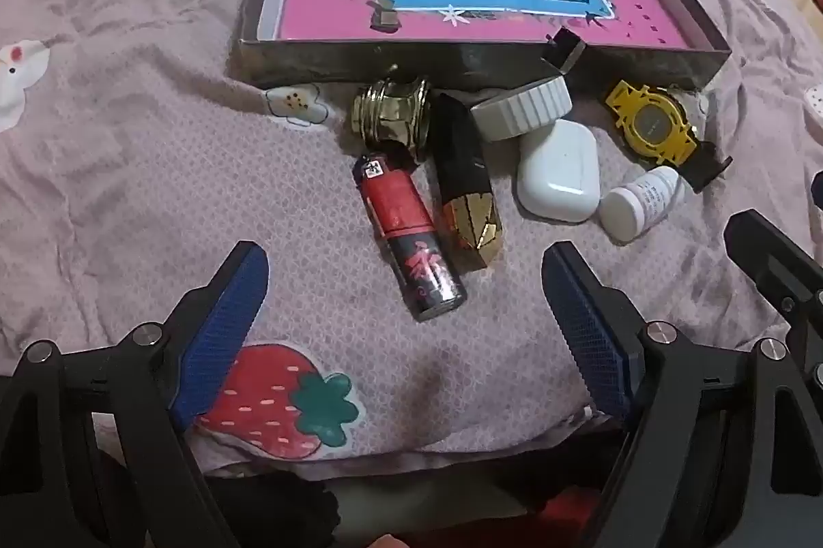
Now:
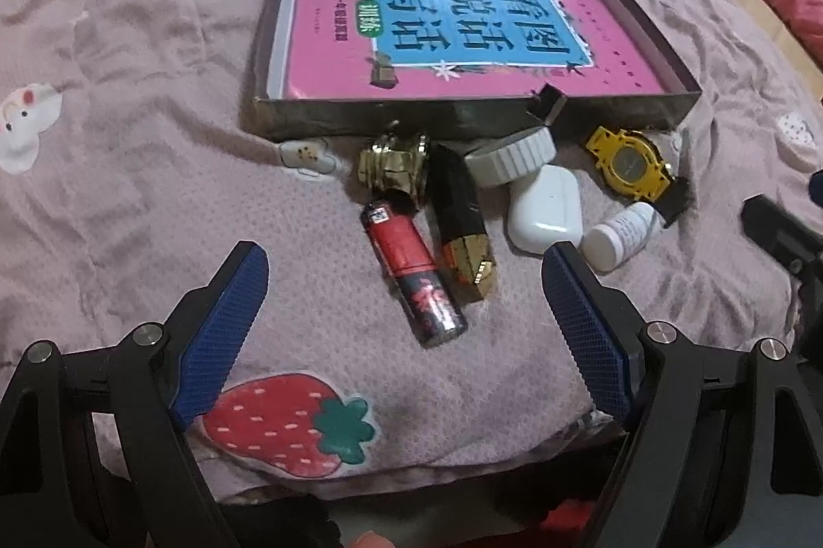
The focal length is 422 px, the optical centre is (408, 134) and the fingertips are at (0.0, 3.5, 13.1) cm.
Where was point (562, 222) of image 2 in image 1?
[577, 184]
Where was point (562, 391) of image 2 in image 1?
[569, 375]
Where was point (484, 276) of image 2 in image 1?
[488, 240]
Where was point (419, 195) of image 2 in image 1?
[417, 148]
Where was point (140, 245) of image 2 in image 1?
[116, 200]
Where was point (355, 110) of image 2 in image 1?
[350, 52]
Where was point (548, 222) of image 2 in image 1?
[561, 183]
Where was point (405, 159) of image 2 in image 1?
[402, 105]
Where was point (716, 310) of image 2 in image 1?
[740, 292]
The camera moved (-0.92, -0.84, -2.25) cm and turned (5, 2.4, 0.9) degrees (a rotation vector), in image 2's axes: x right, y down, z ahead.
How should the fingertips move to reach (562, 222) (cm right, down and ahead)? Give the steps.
Same point in image 1: (577, 184)
Lens distortion: small
Without the rotation = (577, 184) rotated by (-5, -2.4, -0.9) degrees = (560, 218)
Shift in y = 218 - 222 = -4 px, too small to triangulate
Depth by eye ≈ 21.9 cm
Right of the camera ≈ 8.5 cm
Down from the camera ≈ 4.9 cm
From the fingertips = (right, down, depth) - fingertips = (8.5, 4.9, 21.9) - (0.0, 3.5, 13.1) = (8.5, 1.4, 8.8) cm
Would the fingertips close on that exact spot? no
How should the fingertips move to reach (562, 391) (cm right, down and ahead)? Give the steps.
Same point in image 1: (569, 375)
Lens distortion: too large to triangulate
Depth by eye ≈ 16.9 cm
Right of the camera ≈ 7.5 cm
Down from the camera ≈ 12.6 cm
From the fingertips = (right, down, depth) - fingertips = (7.5, 12.6, 16.9) - (0.0, 3.5, 13.1) = (7.5, 9.1, 3.8) cm
Would the fingertips close on that exact spot? no
